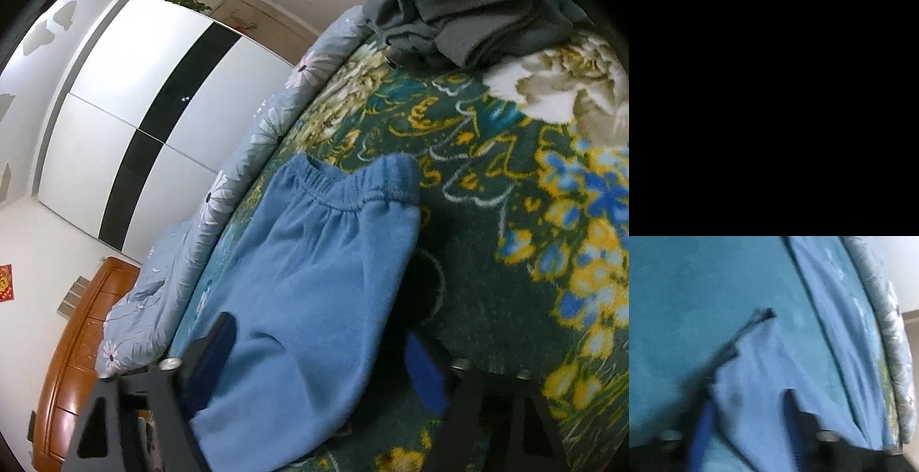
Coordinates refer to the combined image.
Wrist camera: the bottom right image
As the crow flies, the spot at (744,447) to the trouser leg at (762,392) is thirty-six millimetres.
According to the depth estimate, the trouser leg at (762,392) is one hundred thirty-three millimetres from the camera.
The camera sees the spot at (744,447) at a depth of one hundred fourteen millimetres.
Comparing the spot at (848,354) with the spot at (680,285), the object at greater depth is the spot at (848,354).
